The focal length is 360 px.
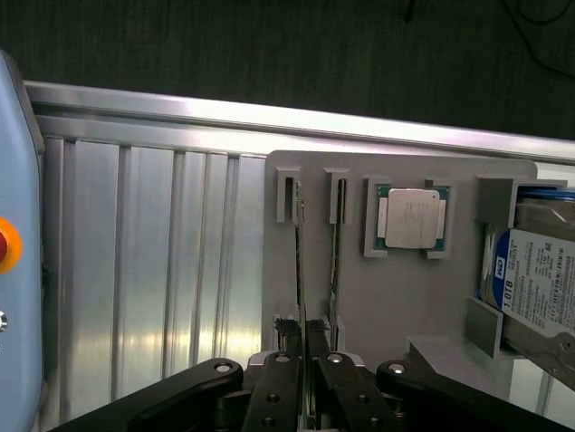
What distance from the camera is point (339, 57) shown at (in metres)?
1.073

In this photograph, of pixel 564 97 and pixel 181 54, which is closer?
pixel 181 54

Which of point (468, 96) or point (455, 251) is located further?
point (468, 96)

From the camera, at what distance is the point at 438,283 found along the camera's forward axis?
27.5cm

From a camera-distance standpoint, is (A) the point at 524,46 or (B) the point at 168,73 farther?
(A) the point at 524,46

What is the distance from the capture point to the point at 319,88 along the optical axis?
3.535 ft

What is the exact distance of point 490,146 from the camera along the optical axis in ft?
0.898

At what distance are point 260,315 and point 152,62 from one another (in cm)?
100.3

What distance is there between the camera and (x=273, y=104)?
1075 millimetres

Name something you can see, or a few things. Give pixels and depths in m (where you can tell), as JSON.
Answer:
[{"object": "hard drive", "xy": [541, 288], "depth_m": 0.212}, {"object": "square silver processor chip", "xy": [413, 219], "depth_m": 0.255}, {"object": "grey holder tray", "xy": [406, 297], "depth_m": 0.275}, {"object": "slatted metal table", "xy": [160, 270], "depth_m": 0.270}, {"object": "ram", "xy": [300, 263]}, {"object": "red button", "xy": [0, 245]}]

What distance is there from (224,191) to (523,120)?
1219 millimetres

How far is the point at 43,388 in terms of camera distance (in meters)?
0.247

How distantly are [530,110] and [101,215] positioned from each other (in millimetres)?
1309

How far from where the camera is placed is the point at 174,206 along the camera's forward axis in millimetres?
266

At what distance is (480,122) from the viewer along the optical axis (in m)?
1.123

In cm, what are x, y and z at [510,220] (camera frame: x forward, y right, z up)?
(23.4, 14.7, -0.3)

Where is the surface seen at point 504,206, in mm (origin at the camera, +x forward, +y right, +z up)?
(239, 146, 6)

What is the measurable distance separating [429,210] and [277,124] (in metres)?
0.126
